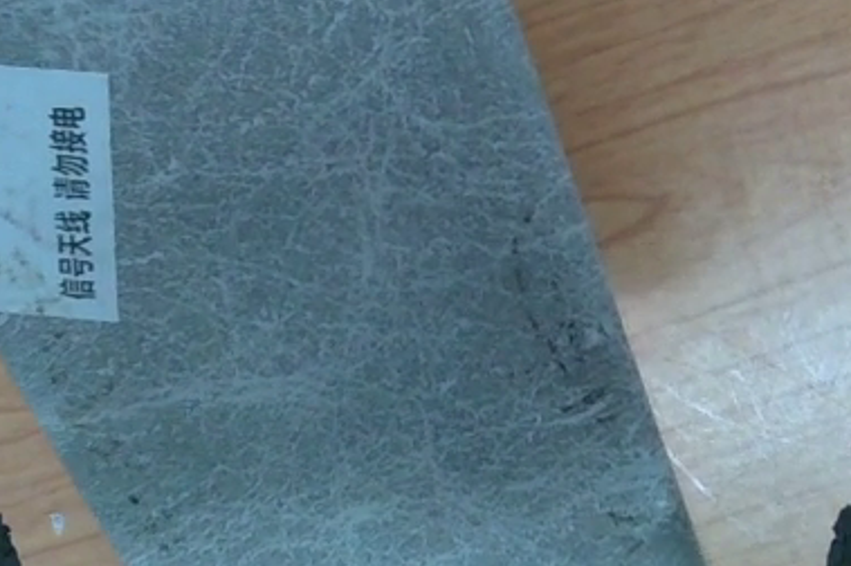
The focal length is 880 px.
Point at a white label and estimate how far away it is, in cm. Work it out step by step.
Location: (14, 140)
Edges: (6, 66), (17, 313)
Span in pixels = √((17 − 6)² + (313 − 66)²) = 247 px
Physical span ≈ 2.5 cm
Distance = focal length × physical span / span in pixels = 880 × 2.5 / 247 = 8.9 cm
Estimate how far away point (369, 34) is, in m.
0.078
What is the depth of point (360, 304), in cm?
8.7
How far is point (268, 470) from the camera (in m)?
0.094
